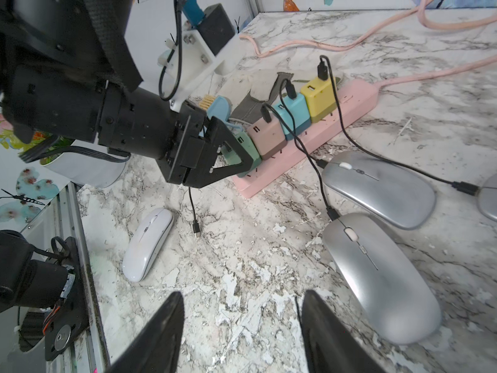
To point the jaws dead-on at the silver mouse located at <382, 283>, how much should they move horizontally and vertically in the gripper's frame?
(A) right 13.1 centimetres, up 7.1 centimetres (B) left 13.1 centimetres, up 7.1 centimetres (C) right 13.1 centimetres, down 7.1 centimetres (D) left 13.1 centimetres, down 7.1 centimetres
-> C
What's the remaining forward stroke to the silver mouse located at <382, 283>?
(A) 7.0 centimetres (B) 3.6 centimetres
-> A
